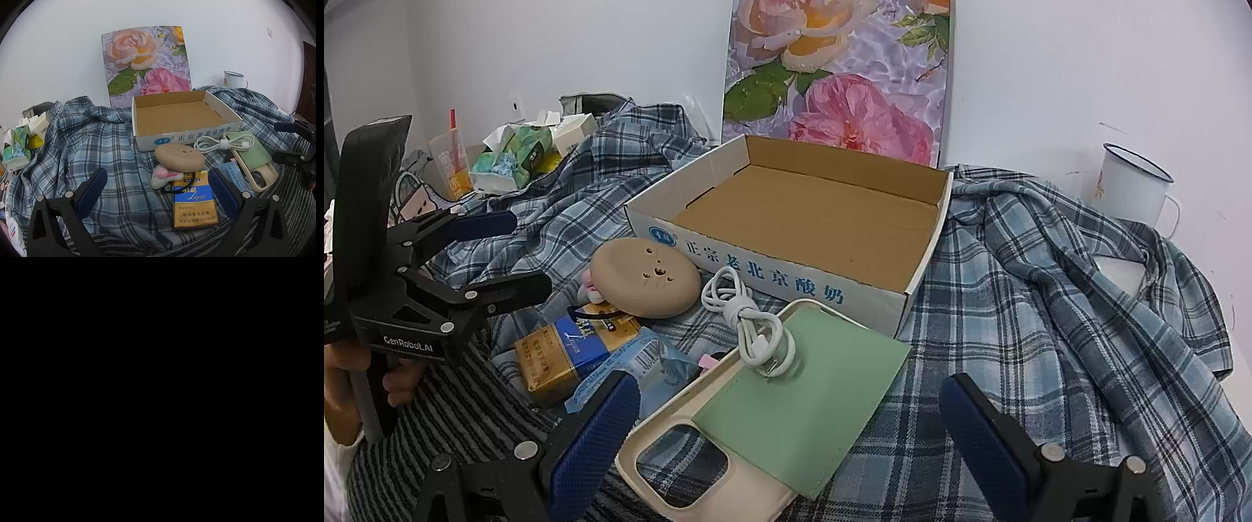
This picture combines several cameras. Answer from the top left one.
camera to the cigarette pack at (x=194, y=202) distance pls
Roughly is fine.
130 millimetres
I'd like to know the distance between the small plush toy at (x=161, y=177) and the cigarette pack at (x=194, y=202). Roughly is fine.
57 millimetres
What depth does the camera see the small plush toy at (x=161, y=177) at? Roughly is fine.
159 millimetres
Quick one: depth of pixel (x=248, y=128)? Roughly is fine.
262 millimetres
